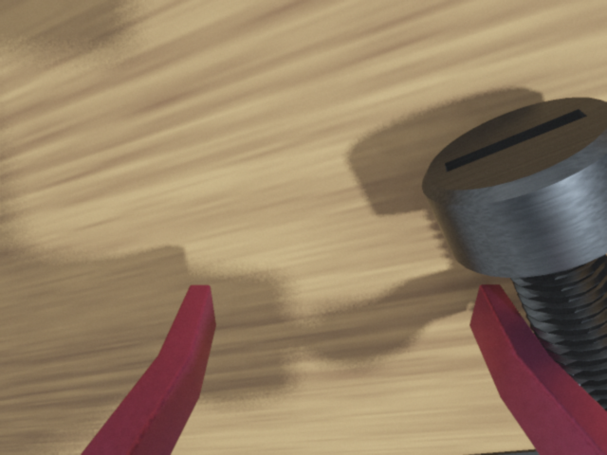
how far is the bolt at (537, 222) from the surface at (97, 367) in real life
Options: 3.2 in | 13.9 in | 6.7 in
6.7 in
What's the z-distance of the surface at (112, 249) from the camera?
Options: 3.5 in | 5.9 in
5.9 in
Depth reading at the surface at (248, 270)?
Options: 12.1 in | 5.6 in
5.6 in
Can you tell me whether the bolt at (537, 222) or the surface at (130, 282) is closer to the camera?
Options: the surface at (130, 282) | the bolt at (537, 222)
the bolt at (537, 222)
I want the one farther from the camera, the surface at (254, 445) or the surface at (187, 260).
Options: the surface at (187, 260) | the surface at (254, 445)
the surface at (254, 445)
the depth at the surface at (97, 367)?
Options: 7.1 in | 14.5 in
7.1 in
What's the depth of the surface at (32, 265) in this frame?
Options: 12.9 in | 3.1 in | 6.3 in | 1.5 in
6.3 in
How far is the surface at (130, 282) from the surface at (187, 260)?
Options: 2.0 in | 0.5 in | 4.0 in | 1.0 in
1.0 in
